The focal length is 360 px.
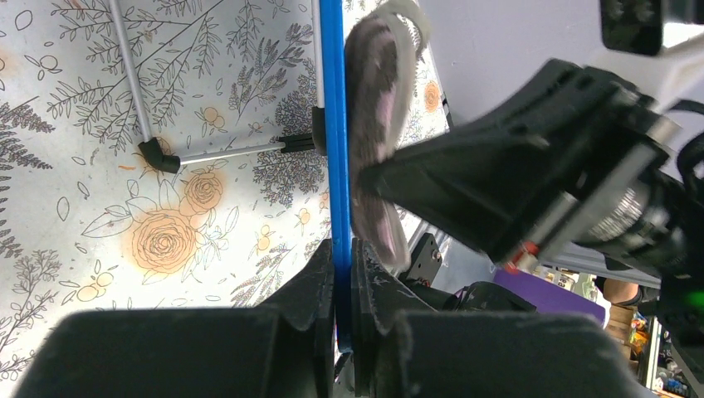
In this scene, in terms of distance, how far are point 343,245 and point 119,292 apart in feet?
0.58

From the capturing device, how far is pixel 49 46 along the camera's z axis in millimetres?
172

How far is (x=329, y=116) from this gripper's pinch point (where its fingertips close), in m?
0.07

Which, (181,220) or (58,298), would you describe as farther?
(181,220)

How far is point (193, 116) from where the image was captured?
231mm

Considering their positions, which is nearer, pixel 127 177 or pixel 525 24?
pixel 127 177

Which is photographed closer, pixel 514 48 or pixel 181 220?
pixel 181 220

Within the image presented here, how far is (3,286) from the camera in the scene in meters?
0.17

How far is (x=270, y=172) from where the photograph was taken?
284mm

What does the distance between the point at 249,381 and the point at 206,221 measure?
237 millimetres

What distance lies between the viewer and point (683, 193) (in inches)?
7.41

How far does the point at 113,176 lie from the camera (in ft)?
0.66

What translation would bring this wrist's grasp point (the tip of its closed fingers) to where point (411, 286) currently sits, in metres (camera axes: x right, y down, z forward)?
(0.075, 0.088, 0.304)

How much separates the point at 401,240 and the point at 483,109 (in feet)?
1.43

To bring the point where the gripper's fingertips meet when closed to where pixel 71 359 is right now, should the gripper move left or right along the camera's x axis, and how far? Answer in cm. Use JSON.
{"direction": "left", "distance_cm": 2.2}

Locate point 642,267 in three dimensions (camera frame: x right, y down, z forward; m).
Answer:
(0.169, 0.038, 0.207)

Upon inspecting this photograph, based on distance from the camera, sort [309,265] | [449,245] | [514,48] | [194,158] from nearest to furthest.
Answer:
[309,265] < [194,158] < [514,48] < [449,245]

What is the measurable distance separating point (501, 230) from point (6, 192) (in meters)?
0.24

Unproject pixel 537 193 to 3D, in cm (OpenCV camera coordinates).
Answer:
(8.8, -0.4, 17.0)

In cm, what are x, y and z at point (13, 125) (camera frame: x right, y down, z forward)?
(-16.0, -3.6, 16.7)

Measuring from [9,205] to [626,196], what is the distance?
29.8 cm

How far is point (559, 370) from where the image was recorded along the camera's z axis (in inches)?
1.16

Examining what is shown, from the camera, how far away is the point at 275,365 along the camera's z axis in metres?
0.04

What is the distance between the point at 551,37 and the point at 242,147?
0.41m

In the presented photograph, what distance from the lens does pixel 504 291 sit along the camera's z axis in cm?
38.8

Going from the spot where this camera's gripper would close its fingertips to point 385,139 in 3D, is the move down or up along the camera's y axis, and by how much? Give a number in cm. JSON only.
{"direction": "up", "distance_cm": 4.9}

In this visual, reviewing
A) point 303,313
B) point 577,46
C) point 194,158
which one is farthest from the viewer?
point 577,46
